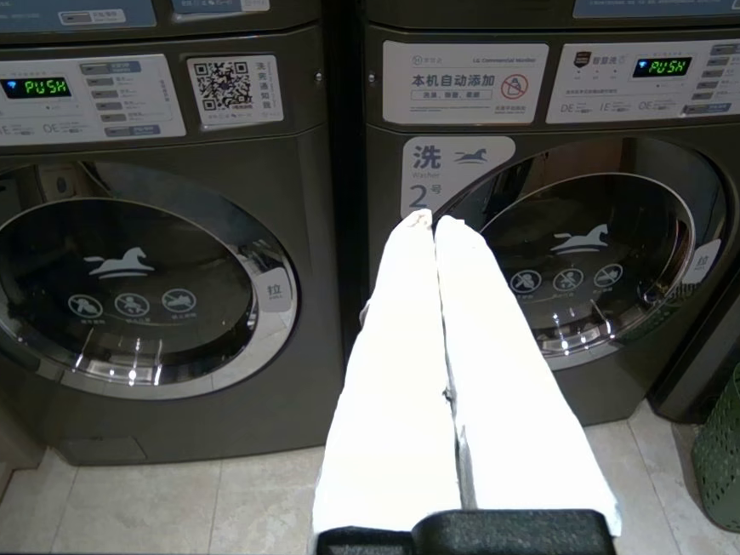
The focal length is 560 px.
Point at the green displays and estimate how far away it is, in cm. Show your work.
Position in the image: (35, 88)
Edges: (3, 89), (68, 87)
Size in pixels = √((68 - 3)² + (89 - 87)²) = 65 px
Actual size ≈ 7.2 cm
Distance = focal length × actual size / size in pixels = 560 × 7.2 / 65 = 62.0 cm
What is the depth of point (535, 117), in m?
0.71
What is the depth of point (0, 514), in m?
1.24
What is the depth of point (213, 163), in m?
0.73
